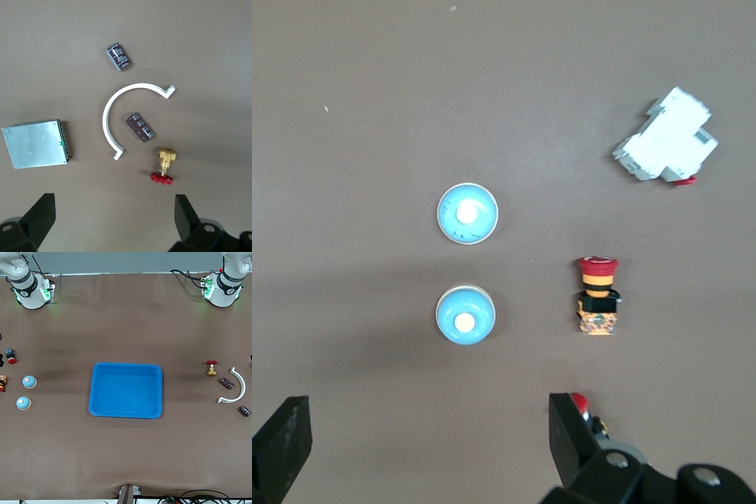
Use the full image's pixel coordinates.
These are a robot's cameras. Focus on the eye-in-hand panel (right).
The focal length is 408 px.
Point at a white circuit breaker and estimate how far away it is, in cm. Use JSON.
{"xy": [666, 136], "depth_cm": 37.7}
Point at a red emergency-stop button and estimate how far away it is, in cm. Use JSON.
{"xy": [598, 296], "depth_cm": 40.6}
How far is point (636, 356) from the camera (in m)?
0.44
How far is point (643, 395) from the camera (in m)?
0.44
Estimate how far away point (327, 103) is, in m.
0.43
